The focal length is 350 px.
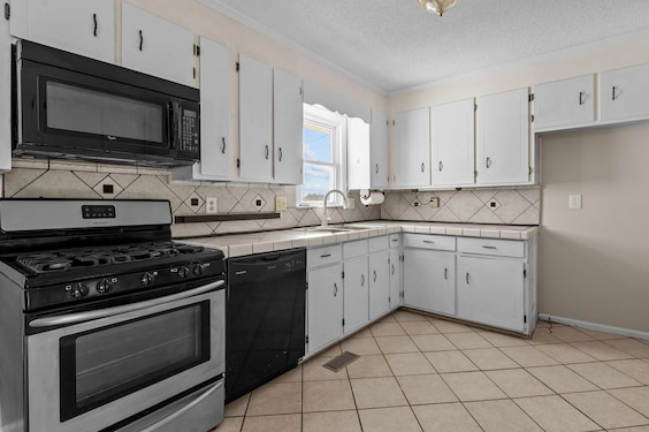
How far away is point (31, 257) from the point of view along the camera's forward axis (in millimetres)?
1590

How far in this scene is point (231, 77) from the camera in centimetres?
241

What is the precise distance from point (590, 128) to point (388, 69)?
1865 mm

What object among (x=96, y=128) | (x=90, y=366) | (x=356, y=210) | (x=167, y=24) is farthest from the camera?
(x=356, y=210)

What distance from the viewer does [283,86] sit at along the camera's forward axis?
9.03 feet

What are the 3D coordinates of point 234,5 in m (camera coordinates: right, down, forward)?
(-0.59, -1.39, 2.39)

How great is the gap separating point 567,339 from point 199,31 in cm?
360

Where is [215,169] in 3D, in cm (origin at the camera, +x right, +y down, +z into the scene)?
(-69, -29, 228)

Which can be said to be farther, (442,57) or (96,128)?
(442,57)

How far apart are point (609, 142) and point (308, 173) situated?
2.68m

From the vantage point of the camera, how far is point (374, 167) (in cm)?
381

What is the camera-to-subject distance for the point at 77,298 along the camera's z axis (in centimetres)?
132

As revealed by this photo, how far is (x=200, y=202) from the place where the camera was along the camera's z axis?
2467 millimetres

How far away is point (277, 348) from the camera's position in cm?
221

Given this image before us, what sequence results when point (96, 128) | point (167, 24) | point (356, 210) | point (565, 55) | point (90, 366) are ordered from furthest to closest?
point (356, 210), point (565, 55), point (167, 24), point (96, 128), point (90, 366)

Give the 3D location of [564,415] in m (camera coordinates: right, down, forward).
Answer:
(1.28, 1.06, 1.79)

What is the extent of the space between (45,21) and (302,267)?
1779 millimetres

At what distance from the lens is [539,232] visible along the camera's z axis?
328cm

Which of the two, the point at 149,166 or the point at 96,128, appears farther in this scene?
the point at 149,166

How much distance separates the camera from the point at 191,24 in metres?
2.22

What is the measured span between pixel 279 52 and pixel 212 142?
101cm

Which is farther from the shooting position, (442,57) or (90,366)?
(442,57)

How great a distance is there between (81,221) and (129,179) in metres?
0.38
